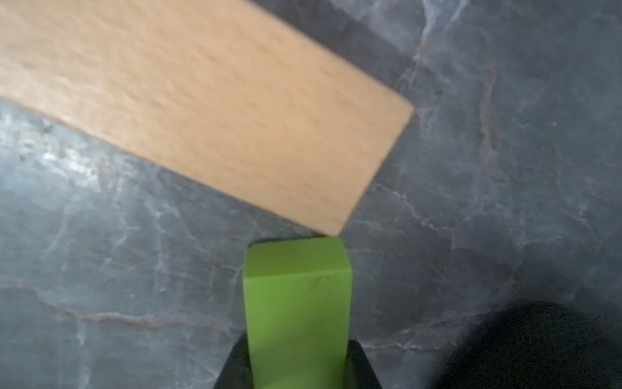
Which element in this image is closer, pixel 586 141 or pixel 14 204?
pixel 14 204

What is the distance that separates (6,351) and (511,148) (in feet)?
0.463

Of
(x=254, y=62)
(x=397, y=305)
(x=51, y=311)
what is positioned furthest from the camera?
(x=397, y=305)

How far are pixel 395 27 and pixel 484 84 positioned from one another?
0.026 metres

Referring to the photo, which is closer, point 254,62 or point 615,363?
point 254,62

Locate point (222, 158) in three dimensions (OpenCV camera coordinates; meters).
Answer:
(-0.017, -0.006, 0.061)

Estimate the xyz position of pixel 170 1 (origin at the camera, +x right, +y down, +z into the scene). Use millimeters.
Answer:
(-22, -28, 49)

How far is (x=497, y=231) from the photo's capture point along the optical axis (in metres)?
0.099

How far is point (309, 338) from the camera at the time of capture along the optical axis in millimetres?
85

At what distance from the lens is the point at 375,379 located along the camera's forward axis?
80 mm

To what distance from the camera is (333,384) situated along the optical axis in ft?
0.306

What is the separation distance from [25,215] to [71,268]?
15mm

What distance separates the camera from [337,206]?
0.228 feet

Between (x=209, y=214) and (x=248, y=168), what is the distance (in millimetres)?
23

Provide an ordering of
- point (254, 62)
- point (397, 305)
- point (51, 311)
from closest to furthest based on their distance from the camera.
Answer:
1. point (254, 62)
2. point (51, 311)
3. point (397, 305)

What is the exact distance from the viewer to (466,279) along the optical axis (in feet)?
0.344

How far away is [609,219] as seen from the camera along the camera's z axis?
0.106 metres

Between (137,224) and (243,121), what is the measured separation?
0.130 ft

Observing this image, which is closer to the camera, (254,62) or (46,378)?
(254,62)

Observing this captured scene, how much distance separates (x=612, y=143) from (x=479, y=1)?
2.28 inches

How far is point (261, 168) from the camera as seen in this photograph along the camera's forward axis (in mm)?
63

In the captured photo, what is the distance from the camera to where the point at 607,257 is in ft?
0.371

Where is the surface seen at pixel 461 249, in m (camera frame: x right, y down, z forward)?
(0.044, 0.015, 0.100)
